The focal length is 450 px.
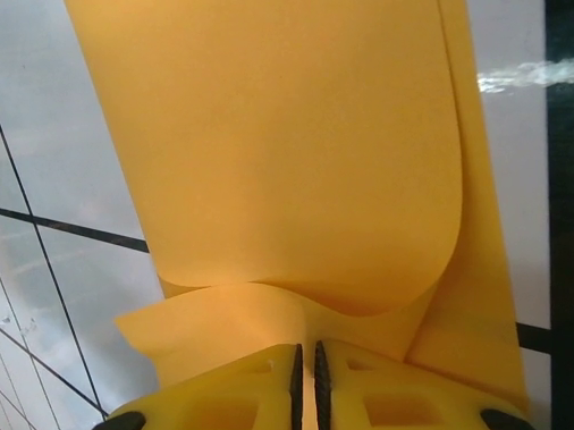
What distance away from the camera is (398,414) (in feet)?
0.234

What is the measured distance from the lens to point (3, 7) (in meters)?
0.141

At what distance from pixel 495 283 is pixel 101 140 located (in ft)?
0.359

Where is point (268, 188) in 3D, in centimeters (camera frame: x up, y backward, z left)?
(0.5, -8.8, 0.4)

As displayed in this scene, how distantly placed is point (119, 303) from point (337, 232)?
11.0 centimetres

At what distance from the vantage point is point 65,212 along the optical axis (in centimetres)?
16.6

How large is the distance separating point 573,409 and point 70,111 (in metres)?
0.141

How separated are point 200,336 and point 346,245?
2.39 inches

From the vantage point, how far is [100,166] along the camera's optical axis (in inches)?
5.29

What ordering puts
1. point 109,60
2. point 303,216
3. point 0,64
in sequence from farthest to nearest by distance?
1. point 0,64
2. point 109,60
3. point 303,216

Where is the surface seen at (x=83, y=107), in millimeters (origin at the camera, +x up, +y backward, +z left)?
(31, -128, 58)

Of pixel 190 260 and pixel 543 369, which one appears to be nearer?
pixel 543 369

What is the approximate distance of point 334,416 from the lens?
0.204 feet

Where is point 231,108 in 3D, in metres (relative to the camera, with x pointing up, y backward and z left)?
(0.021, -0.087, 0.011)

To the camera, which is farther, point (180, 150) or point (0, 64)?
point (0, 64)

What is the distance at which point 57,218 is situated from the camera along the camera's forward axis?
17.4 centimetres

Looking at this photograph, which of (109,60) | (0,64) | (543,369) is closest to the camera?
(543,369)

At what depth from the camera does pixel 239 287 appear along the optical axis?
0.105 meters

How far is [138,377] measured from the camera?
0.174m

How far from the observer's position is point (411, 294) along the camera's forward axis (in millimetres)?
74

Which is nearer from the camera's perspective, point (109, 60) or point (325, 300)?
point (325, 300)

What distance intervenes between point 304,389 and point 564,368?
0.056 metres

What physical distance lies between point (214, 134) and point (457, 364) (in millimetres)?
63
